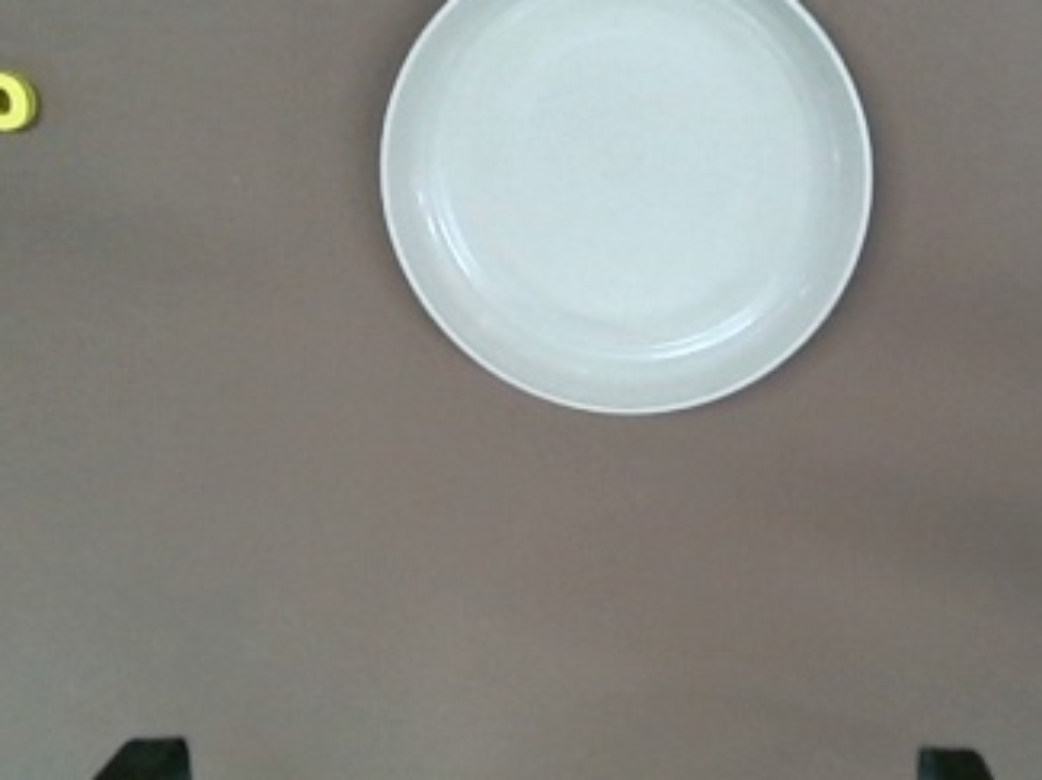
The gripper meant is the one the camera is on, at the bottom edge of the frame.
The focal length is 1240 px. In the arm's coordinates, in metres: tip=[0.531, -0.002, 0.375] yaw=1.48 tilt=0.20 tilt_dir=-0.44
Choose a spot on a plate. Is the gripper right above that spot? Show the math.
Plate: at (628, 158)
Going straight down, the gripper lands at: (672, 199)
Error right in the picture ≈ -0.018 m
Error up in the picture ≈ 0.017 m
Picture right, in the arm's axes = (cos(yaw), sin(yaw)) = (cos(1.48), sin(1.48)) = (0.091, 0.996)
Picture up, in the arm's axes = (-sin(yaw), cos(yaw)) = (-0.996, 0.091)
Move = error right * picture right + error up * picture up = -0.018 * (0.091, 0.996) + 0.017 * (-0.996, 0.091) = (-0.019, -0.016) m
Goal = tip + move = (0.531, -0.002) + (-0.019, -0.016) = (0.512, -0.018) m
Distance to move = sqrt((-0.019)^2 + (-0.016)^2) = 0.025 m
Lined up (within 0.02 m)? 0.025 >= 0.02, so no
